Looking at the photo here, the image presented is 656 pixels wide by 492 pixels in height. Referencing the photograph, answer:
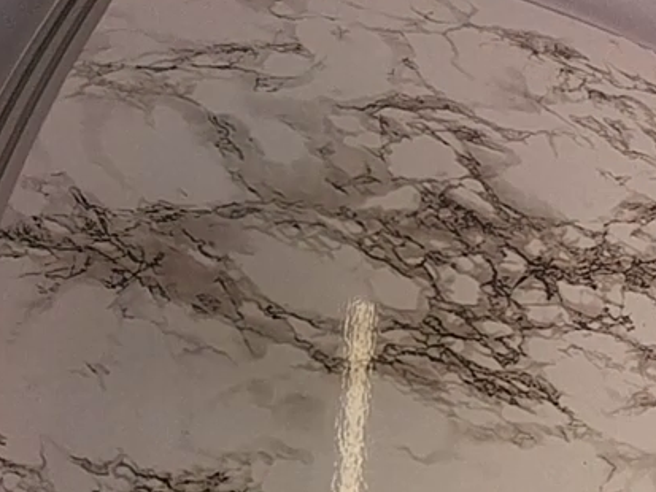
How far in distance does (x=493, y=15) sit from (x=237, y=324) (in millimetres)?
376

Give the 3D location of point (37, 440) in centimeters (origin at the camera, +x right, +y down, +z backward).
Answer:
(-15.6, 10.0, -24.4)

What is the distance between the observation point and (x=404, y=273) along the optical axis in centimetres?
32.4

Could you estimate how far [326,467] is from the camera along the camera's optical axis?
26.6 cm

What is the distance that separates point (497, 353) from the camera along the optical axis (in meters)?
0.311

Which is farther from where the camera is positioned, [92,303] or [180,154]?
[180,154]

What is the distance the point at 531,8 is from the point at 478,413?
41.1cm

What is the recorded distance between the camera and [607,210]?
1.249ft

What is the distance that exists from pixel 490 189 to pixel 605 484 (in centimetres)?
21.6

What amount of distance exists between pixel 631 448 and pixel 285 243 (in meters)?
0.261

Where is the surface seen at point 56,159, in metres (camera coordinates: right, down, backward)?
(-0.178, -0.057, -0.319)

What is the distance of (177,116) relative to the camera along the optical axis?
0.349m

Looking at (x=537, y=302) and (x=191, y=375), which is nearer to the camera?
(x=191, y=375)

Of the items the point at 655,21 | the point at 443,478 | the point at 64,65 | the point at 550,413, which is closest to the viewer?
the point at 443,478

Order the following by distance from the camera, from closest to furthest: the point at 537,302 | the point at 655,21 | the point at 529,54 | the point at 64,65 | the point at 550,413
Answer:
1. the point at 550,413
2. the point at 537,302
3. the point at 64,65
4. the point at 529,54
5. the point at 655,21

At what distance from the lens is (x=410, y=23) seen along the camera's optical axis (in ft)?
1.425

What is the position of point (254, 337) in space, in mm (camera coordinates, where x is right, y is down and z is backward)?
(-41, 50, -292)

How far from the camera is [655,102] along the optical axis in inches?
18.20

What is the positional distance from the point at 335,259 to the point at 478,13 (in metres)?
0.300

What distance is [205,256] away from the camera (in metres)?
0.308

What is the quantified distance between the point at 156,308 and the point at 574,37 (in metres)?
0.467

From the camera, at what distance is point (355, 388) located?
28.8 cm

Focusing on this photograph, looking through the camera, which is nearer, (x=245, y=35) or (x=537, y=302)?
(x=537, y=302)
